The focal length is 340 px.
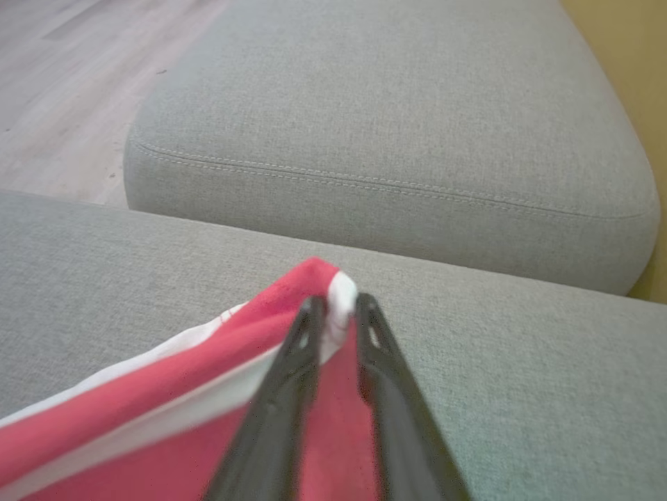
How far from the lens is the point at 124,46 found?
1.25 metres

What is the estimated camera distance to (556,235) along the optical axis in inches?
12.28

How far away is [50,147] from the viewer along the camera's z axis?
0.91m

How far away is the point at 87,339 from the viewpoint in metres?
0.17

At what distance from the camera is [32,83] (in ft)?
3.63

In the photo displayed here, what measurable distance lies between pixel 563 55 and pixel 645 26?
128 millimetres

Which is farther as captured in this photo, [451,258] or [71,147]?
[71,147]

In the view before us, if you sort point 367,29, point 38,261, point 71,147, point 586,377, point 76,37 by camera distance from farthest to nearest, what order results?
point 76,37, point 71,147, point 367,29, point 38,261, point 586,377

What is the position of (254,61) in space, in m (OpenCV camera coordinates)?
(-0.086, -0.206, 0.392)

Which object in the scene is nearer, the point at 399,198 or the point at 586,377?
the point at 586,377

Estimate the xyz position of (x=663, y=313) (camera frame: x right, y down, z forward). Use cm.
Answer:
(19.8, 3.7, 19.6)

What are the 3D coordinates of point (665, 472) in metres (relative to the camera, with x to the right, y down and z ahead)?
(0.143, 0.095, 0.132)

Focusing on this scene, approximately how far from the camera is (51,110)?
1.01m

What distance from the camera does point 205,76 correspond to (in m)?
0.38

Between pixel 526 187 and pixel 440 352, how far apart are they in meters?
0.21

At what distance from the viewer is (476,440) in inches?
5.47

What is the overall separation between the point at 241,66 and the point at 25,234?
0.27 m

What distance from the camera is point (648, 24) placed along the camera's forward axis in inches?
17.15

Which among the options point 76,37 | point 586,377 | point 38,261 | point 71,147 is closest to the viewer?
point 586,377

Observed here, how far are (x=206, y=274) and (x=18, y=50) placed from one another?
169.0 cm

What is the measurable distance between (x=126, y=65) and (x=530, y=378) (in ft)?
4.74

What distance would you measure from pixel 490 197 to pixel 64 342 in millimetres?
323
